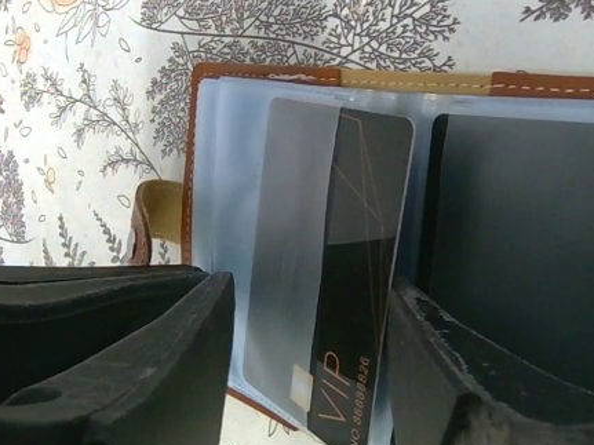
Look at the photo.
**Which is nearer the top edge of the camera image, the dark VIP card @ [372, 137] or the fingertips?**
the dark VIP card @ [372, 137]

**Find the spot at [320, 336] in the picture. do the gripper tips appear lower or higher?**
higher

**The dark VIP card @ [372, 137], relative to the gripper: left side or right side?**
right

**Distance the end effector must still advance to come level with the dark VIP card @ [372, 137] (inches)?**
1

